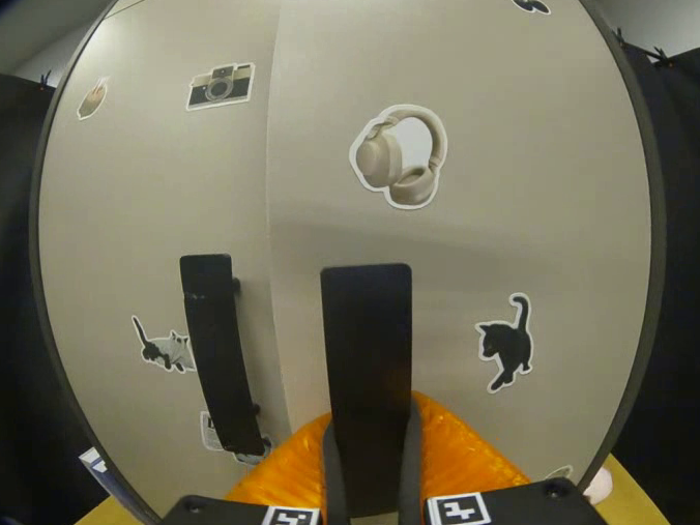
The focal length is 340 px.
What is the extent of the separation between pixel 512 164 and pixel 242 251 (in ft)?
0.512

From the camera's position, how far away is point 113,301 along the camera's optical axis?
19.0cm

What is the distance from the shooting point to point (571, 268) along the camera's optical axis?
157 millimetres

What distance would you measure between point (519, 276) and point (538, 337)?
0.143 feet

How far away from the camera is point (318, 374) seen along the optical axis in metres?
0.144

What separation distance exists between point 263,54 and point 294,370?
0.694ft

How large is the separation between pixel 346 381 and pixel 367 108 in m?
0.131

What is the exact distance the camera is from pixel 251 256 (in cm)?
18.4

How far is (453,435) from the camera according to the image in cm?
9.6

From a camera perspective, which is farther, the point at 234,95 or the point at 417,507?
the point at 234,95

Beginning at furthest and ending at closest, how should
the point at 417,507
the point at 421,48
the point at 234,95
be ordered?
the point at 234,95
the point at 421,48
the point at 417,507

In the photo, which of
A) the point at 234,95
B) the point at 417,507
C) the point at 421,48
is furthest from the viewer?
the point at 234,95

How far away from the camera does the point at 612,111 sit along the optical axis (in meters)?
0.146

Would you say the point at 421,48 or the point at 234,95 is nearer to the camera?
the point at 421,48

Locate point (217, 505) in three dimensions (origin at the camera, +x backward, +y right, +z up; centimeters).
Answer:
(-6.0, -3.6, -7.2)

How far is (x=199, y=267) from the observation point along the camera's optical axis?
17.5cm

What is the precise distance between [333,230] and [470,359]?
0.102 m

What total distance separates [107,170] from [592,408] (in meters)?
0.397

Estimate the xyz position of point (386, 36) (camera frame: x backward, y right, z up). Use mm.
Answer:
(-135, 17, 134)

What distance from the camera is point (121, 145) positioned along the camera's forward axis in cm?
17.6

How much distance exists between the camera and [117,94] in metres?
0.171

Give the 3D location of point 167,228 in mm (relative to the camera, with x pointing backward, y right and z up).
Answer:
(-183, -113, 25)

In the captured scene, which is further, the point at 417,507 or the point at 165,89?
the point at 165,89
